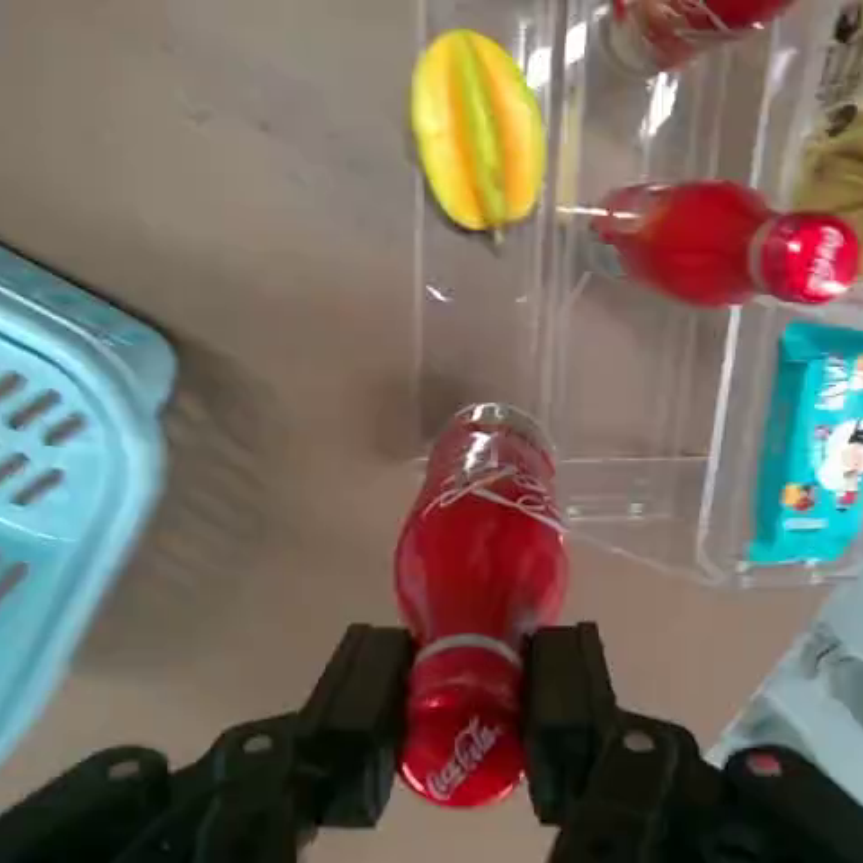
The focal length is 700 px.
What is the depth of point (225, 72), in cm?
39.1
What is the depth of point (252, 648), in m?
0.505
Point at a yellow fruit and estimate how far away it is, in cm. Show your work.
Pixel: (479, 126)
Edge pixels: (417, 145), (541, 114)
Apparent size = sqrt((541 - 417)**2 + (145 - 114)**2) = 128 px
Actual size ~ 7.0 cm
Distance from the camera = focal length * actual size / apparent size = 700 * 7.0 / 128 = 38.3 cm
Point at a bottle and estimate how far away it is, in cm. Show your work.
Pixel: (705, 243)
Edge pixels: (723, 182), (723, 304)
Apparent size = 304 - 182 = 122 px
Actual size ~ 4.6 cm
Distance from the camera = focal length * actual size / apparent size = 700 * 4.6 / 122 = 26.4 cm
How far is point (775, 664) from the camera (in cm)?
59.8
